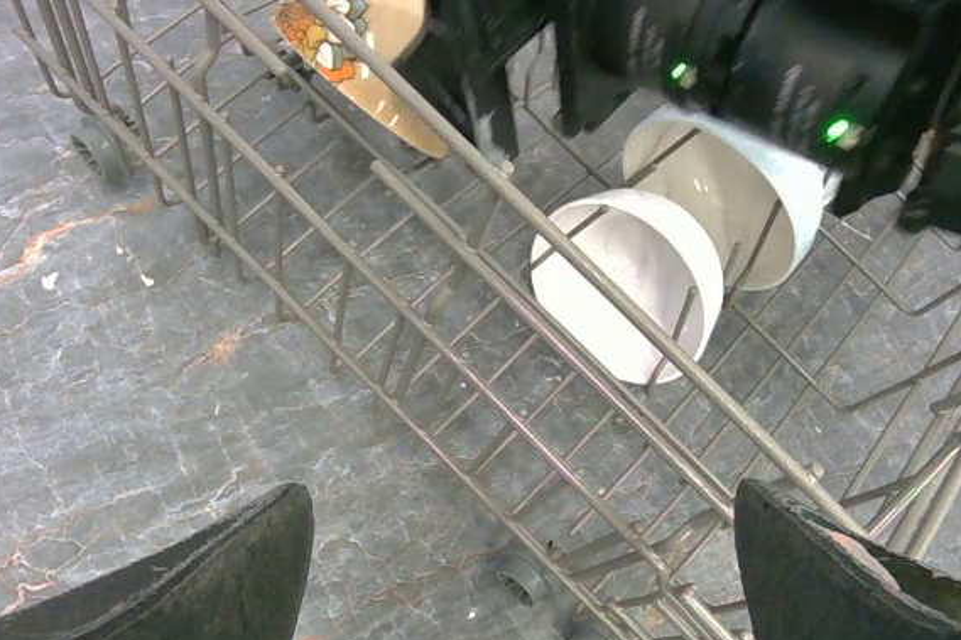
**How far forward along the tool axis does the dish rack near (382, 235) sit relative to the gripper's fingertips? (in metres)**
Something like 0.290 m.

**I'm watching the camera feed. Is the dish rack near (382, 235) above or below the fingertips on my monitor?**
In the picture, the dish rack near (382, 235) is above the fingertips.

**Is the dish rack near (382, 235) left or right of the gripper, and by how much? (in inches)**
My estimate is 3.4 in to the left.

